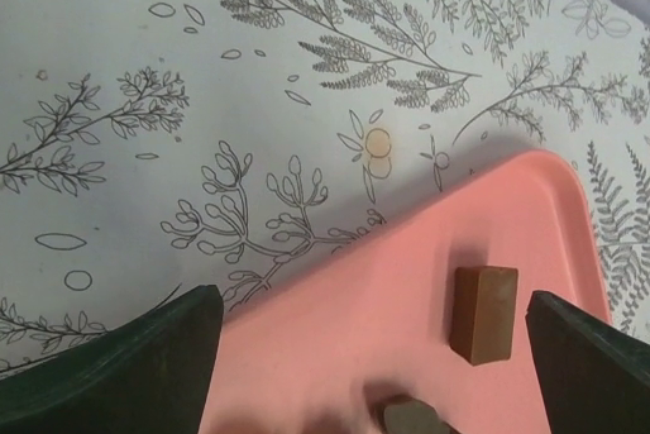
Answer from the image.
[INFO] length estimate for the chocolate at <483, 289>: 4.0 cm
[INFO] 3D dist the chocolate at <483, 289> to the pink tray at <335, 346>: 6.1 cm
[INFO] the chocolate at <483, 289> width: 2.5 cm
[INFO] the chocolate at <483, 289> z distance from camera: 20.9 cm
